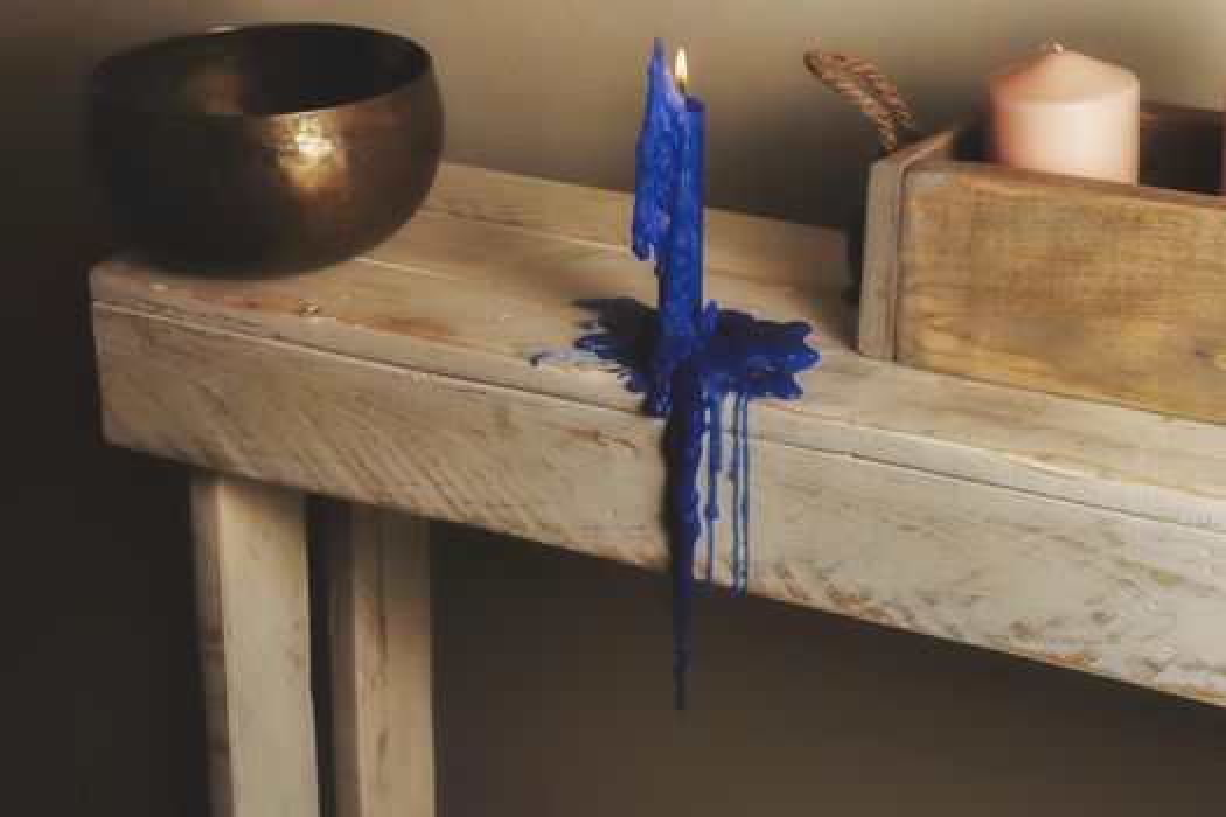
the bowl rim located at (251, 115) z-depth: 4.8 feet
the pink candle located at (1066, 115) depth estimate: 4.5 feet
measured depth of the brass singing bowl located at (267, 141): 4.7 feet
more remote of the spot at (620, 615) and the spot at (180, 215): the spot at (620, 615)
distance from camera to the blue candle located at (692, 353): 4.6 feet
